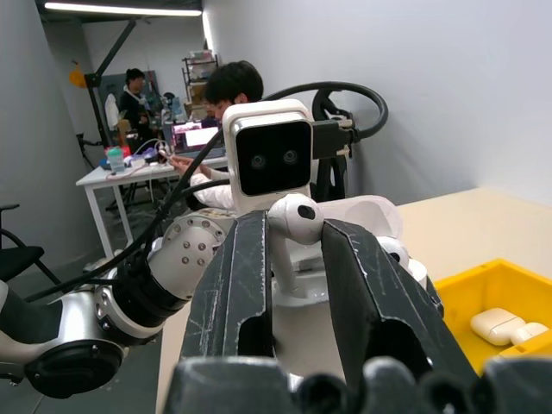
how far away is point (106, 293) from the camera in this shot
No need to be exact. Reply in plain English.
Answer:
Point (106, 293) is at a depth of 27 cm.
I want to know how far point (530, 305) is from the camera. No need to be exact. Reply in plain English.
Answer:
Looking through the camera, point (530, 305) is about 38 cm away.
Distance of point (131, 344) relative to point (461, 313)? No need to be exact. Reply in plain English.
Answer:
distance from point (461, 313) to point (131, 344) is roughly 34 cm
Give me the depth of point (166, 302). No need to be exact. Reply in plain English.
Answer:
From the viewpoint of this photo, point (166, 302) is 27 cm away.
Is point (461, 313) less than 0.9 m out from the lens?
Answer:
yes
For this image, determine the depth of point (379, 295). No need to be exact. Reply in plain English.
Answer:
The range from the camera to point (379, 295) is 6 cm.
